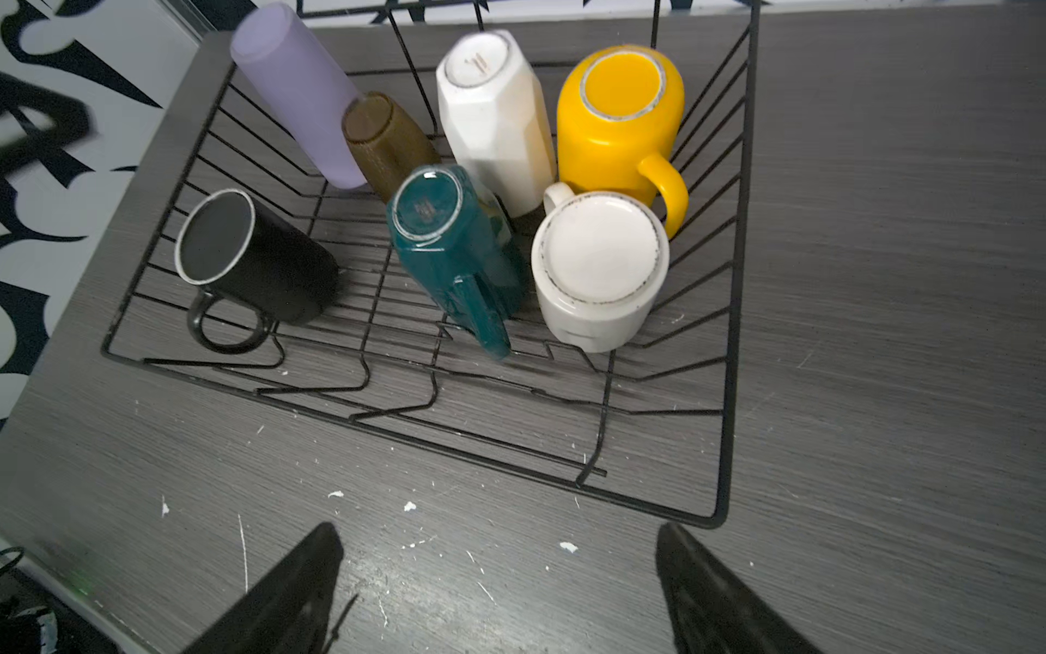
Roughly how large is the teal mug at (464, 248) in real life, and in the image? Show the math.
Physical size ≈ 12.7 cm
Edge pixels: (403, 182), (519, 307)
Size in the image = √((519 - 403)² + (307 - 182)²) = 171 px
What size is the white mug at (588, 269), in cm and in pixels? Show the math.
Physical size ≈ 7.9 cm
Edge pixels: (531, 257), (661, 285)
Size in the image = √((661 - 531)² + (285 - 257)²) = 133 px
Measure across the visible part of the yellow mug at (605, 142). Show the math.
Physical size ≈ 7.3 cm
Edge pixels: (558, 145), (674, 140)
Size in the image = √((674 - 558)² + (145 - 140)²) = 116 px
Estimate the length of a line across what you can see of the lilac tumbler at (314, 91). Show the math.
Physical size ≈ 6.9 cm
Edge pixels: (279, 120), (342, 70)
Size in the image = √((342 - 279)² + (120 - 70)²) = 80 px
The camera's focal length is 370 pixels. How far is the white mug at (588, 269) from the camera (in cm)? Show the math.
Depth = focal length · physical size / size in the image = 370 · 7.9 / 133 = 22.0 cm
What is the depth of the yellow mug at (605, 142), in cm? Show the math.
Depth = focal length · physical size / size in the image = 370 · 7.3 / 116 = 23.3 cm
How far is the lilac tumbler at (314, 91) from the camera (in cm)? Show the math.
Depth = focal length · physical size / size in the image = 370 · 6.9 / 80 = 31.9 cm
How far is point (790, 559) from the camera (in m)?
0.24
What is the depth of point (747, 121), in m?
0.21
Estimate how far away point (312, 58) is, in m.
0.31
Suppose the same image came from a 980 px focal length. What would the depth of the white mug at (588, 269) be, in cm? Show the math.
Depth = focal length · physical size / size in the image = 980 · 7.9 / 133 = 58.2 cm
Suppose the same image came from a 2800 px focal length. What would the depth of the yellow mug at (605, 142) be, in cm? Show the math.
Depth = focal length · physical size / size in the image = 2800 · 7.3 / 116 = 176.2 cm
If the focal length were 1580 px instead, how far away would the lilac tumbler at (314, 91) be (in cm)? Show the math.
Depth = focal length · physical size / size in the image = 1580 · 6.9 / 80 = 136.3 cm
